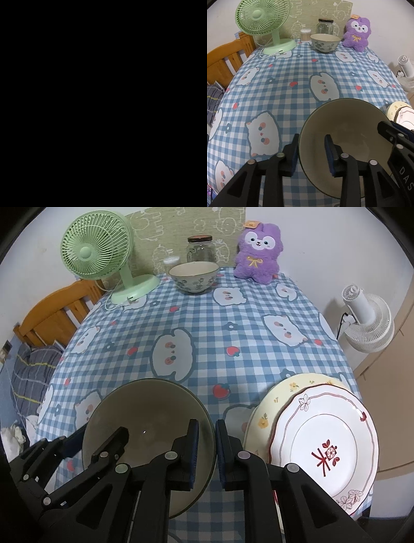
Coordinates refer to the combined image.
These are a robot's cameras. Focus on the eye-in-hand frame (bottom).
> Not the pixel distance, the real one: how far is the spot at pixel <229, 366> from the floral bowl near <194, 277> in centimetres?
21.9 cm
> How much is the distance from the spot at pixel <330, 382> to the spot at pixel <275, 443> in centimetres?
12.6 cm
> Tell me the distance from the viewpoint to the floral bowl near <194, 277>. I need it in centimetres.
29.1 cm
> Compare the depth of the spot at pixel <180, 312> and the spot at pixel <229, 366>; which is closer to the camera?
the spot at pixel <229, 366>
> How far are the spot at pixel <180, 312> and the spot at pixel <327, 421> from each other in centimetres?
34.5 cm
